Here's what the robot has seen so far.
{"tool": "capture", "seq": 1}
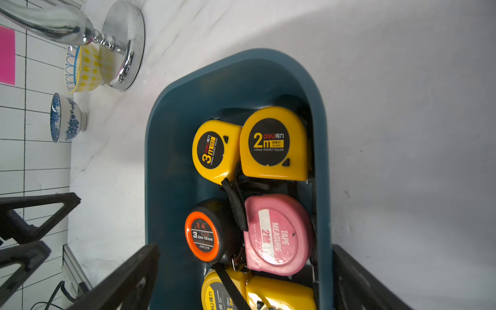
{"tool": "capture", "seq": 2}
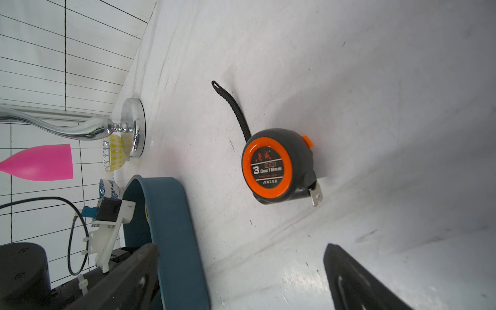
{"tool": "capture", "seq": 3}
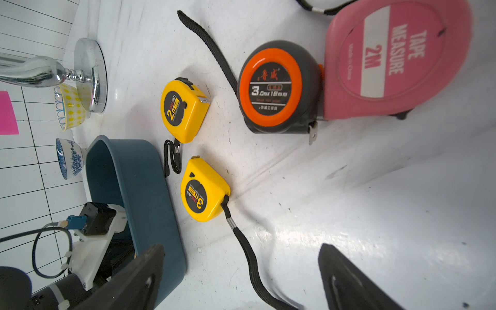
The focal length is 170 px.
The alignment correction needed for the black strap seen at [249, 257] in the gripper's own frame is 0.3 inches right and 2.4 inches down.
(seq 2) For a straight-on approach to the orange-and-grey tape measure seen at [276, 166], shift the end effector 1.0 inches right and 0.9 inches up.
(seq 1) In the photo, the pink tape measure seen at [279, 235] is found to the right of the gripper.
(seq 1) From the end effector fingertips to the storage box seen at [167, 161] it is 4.9 inches.
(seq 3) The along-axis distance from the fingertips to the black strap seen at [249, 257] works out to 1.6 inches.
